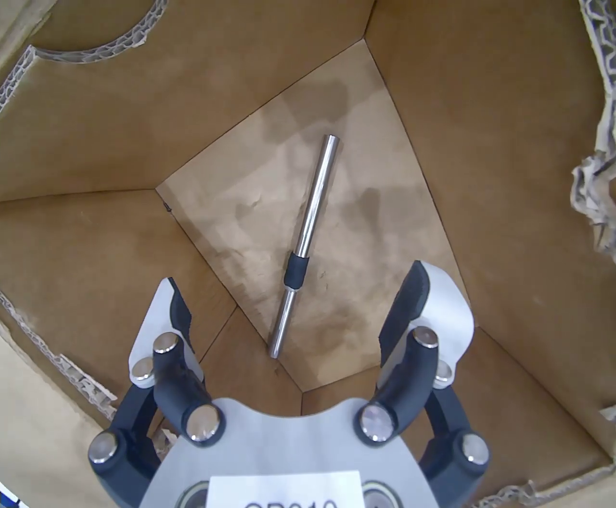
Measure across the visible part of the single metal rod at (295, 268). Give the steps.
Real span ≈ 23.2 cm
Edges: (273, 358), (330, 134)
Span in pixels = √((330 - 273)² + (358 - 134)²) = 231 px
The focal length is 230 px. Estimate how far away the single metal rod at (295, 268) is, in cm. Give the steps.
Distance from the camera = focal length · real span / span in pixels = 230 · 23.2 / 231 = 23.1 cm
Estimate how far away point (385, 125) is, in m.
0.19
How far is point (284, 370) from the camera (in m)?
0.28
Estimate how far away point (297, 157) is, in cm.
20.2
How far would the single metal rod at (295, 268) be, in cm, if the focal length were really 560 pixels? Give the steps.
Distance from the camera = focal length · real span / span in pixels = 560 · 23.2 / 231 = 56.2 cm
